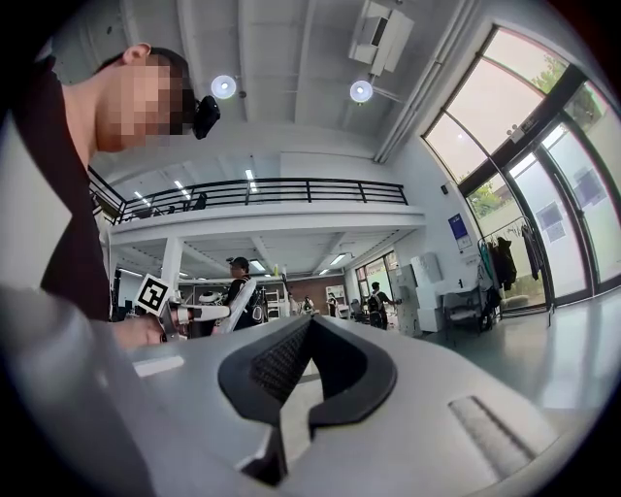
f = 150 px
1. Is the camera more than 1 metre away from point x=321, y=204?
yep
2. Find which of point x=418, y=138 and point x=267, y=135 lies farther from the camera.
point x=267, y=135
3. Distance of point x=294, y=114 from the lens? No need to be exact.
3.5 metres
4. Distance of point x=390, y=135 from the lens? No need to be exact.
3.1 metres
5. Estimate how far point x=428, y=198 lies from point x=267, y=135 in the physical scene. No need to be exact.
4.5 metres
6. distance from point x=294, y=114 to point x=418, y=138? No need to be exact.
3.5 metres
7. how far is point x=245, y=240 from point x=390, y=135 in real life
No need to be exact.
4.6 metres
